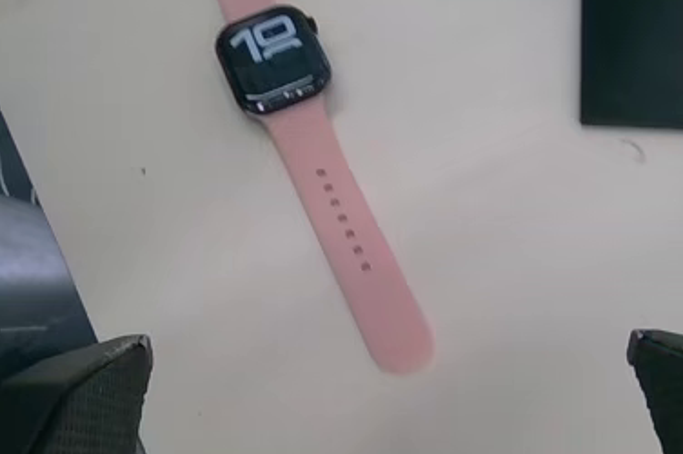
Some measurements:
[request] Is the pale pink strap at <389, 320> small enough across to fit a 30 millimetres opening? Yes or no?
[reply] Yes.
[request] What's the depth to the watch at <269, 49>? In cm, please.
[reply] About 24.3 centimetres.
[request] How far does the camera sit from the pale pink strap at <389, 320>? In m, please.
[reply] About 0.220 metres.
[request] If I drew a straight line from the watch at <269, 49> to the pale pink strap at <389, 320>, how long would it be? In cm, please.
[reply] About 10.2 centimetres.
